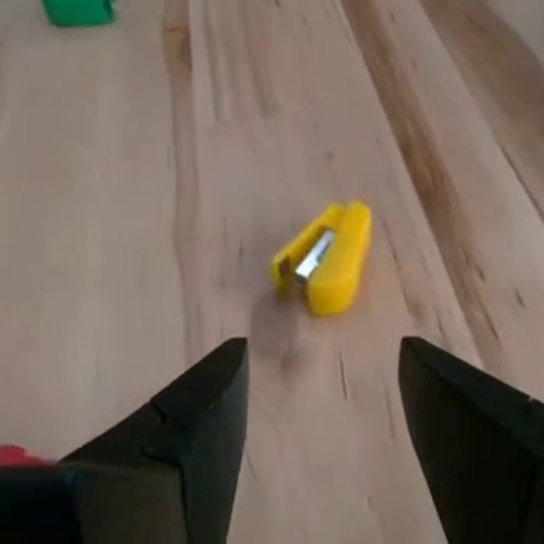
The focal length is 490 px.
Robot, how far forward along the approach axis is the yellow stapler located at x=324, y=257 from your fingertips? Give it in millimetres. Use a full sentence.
Looking down the gripper's axis, the fingertips are behind the yellow stapler located at x=324, y=257 by 59 millimetres.

